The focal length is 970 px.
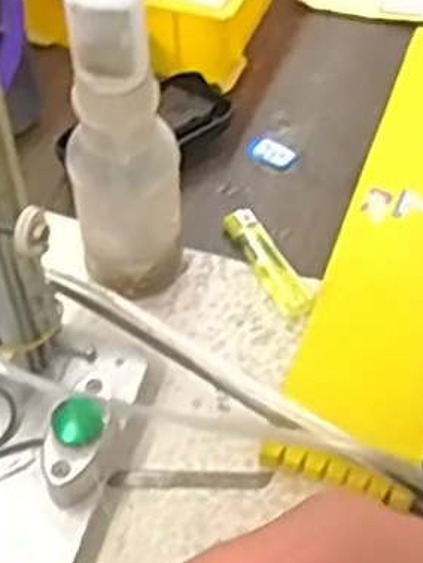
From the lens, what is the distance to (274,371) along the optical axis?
1.755 ft

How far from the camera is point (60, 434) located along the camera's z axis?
457mm

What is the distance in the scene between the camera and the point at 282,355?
0.541 meters

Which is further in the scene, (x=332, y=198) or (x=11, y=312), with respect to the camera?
(x=332, y=198)

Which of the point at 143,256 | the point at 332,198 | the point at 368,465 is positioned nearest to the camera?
the point at 368,465

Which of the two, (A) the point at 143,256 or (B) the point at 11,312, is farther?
(A) the point at 143,256

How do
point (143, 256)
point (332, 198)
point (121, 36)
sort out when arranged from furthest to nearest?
1. point (332, 198)
2. point (143, 256)
3. point (121, 36)

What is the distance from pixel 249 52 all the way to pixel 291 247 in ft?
0.566

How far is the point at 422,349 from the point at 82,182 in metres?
0.207

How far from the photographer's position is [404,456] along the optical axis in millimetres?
492

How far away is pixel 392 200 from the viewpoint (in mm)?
589

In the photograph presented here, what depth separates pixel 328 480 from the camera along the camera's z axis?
0.491m

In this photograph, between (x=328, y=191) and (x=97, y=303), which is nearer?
(x=97, y=303)

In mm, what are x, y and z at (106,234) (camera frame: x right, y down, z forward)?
(-56, -25, 526)

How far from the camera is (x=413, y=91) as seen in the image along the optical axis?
0.657 metres

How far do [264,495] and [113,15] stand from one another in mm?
245

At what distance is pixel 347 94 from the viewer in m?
0.668

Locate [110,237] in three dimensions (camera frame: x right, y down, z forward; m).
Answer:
(-0.054, -0.024, 0.527)

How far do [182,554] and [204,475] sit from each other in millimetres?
42

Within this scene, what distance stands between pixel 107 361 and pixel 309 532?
29.4cm

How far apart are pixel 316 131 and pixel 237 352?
7.26 inches

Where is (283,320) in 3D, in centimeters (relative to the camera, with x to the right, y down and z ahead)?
(4.1, 2.2, 55.4)

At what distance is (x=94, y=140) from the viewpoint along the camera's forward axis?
0.486 meters
